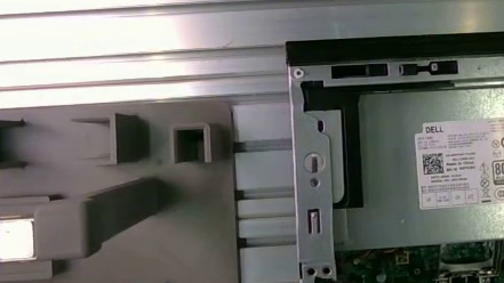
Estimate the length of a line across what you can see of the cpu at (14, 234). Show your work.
Real size ~ 3.4 cm
Edge pixels: (13, 218), (16, 261)
Size in the image = sqrt((16 - 13)**2 + (261 - 218)**2) = 43 px
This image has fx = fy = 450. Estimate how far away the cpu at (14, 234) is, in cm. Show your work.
Distance = focal length * real size / size in the image = 450 * 3.4 / 43 = 35.6 cm
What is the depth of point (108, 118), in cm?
33.4
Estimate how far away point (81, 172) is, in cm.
36.9
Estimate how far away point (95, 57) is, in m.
0.380
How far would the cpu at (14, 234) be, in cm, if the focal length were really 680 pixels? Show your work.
Distance = focal length * real size / size in the image = 680 * 3.4 / 43 = 53.8 cm
